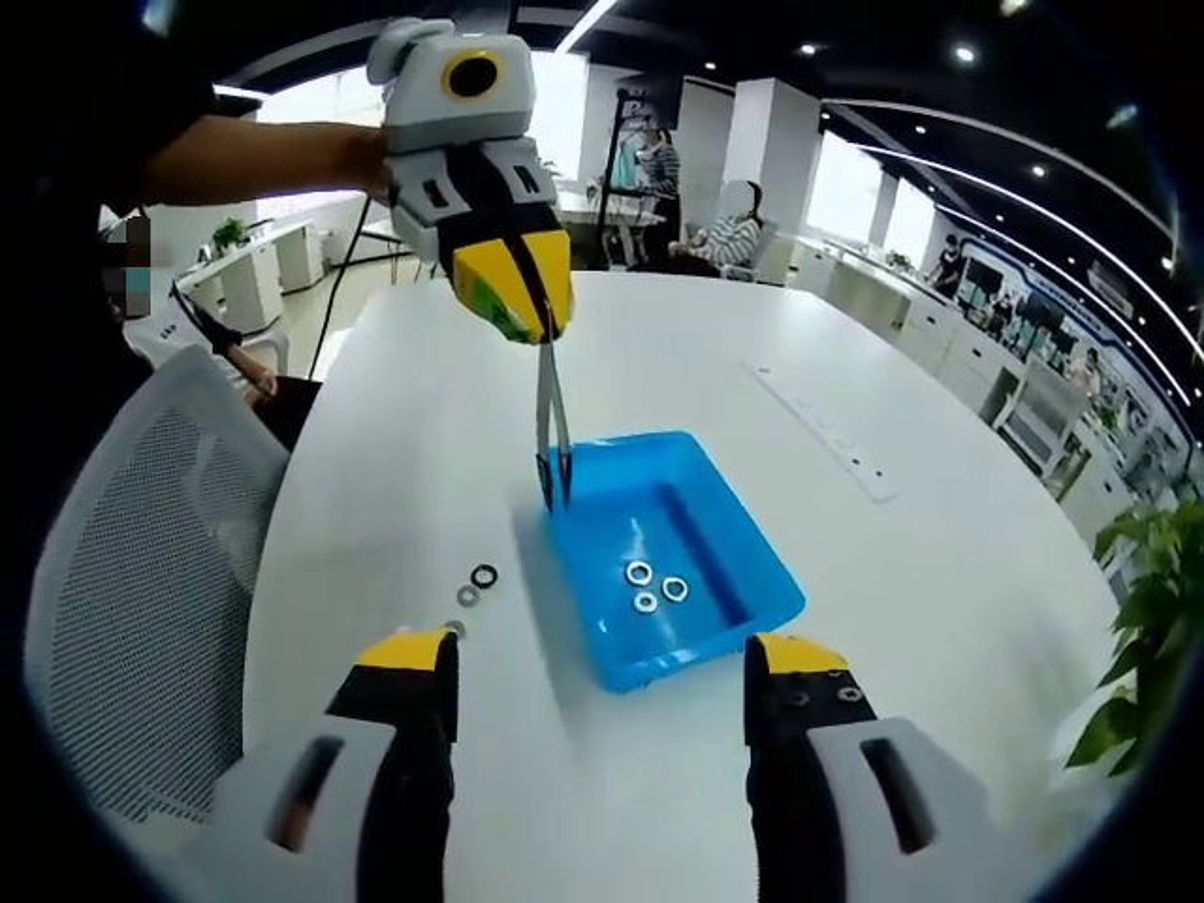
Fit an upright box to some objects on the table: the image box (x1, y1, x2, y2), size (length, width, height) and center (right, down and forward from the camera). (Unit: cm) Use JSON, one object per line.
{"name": "blue plastic tray", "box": [549, 433, 805, 692], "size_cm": [16.9, 12.7, 5.2], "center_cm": [3.4, 6.4, 25.0]}

